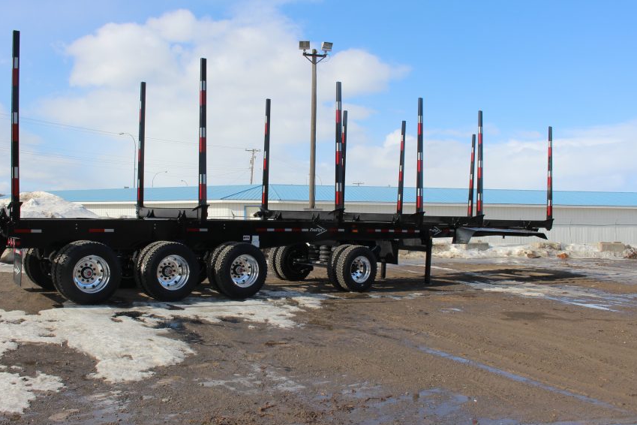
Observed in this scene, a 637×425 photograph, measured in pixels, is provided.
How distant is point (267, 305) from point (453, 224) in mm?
6551

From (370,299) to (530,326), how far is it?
3496 mm

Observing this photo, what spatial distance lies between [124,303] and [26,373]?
4.66 meters

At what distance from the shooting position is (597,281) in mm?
17434

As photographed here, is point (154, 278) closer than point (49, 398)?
No

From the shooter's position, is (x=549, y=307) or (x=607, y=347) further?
(x=549, y=307)

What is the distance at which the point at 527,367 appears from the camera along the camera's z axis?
23.5ft

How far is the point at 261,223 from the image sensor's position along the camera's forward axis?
1286 cm

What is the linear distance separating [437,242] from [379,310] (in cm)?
2083

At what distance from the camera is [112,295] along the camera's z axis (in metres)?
11.3

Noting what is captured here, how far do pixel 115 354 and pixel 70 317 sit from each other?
97.7 inches

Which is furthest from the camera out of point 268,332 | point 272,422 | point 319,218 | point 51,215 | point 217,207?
point 217,207

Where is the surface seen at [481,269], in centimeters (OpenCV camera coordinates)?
(534, 186, 2162)

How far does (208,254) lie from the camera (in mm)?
12173

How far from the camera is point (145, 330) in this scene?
8.37m

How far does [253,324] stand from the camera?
30.8 feet

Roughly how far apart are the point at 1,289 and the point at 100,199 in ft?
141

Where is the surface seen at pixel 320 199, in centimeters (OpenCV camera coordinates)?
(15, -88, 4432)

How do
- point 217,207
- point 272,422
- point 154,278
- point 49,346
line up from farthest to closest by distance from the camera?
point 217,207 → point 154,278 → point 49,346 → point 272,422

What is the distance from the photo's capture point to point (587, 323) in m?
10.2

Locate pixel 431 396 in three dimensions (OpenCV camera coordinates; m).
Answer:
(1.02, 1.66, 5.92)

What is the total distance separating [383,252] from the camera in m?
14.9

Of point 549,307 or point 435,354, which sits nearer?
point 435,354
